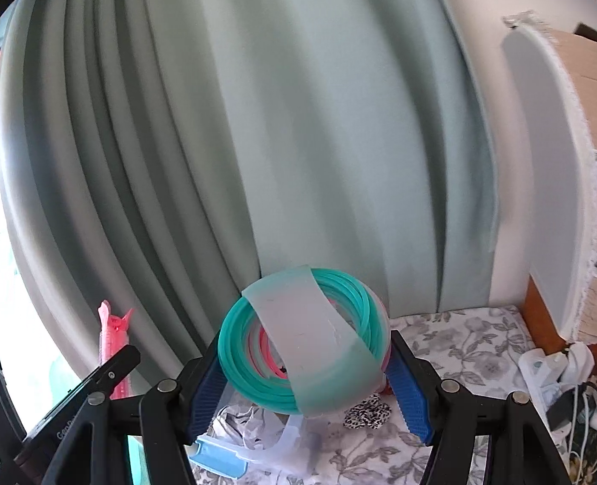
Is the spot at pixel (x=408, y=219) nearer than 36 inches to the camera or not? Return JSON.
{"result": true}
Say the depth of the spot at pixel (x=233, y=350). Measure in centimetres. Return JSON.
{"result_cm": 9.1}
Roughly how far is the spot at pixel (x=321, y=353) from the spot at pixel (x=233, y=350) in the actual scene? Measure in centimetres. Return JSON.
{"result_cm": 3.4}
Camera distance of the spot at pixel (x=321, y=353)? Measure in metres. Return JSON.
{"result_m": 0.083}
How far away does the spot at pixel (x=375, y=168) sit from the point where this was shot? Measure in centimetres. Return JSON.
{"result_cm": 39.3}
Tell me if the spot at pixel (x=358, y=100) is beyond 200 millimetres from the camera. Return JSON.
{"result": true}
